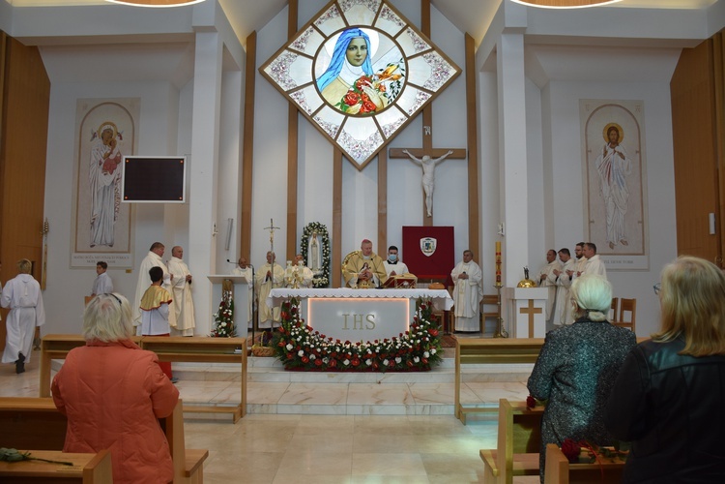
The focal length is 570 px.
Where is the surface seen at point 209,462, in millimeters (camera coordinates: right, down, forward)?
(-1140, 1636, 4250)

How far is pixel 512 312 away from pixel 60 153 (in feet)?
29.5

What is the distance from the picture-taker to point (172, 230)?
11250mm

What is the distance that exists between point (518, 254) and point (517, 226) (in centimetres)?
47

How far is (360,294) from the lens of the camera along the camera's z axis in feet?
24.6

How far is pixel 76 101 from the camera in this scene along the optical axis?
36.9 feet

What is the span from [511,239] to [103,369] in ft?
26.1

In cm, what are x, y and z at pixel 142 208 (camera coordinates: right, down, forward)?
(-426, -65, 1108)

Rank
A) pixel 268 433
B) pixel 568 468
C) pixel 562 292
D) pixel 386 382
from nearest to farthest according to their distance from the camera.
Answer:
pixel 568 468 → pixel 268 433 → pixel 386 382 → pixel 562 292

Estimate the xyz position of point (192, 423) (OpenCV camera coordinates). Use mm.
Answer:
(-1614, 1724, 5434)

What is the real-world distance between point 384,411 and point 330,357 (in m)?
1.58

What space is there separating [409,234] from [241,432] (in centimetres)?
716

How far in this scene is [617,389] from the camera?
1.81 metres

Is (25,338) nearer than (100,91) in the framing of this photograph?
Yes

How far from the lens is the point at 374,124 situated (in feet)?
39.3

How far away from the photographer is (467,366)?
25.6ft

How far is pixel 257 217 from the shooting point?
11867mm

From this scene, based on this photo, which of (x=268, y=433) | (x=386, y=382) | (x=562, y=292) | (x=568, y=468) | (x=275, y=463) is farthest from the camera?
(x=562, y=292)

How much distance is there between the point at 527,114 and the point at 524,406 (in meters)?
9.66

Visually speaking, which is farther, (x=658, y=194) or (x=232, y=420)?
(x=658, y=194)

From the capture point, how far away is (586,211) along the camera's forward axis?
11086 millimetres

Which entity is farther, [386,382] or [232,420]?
[386,382]

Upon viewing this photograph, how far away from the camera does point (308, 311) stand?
24.8ft
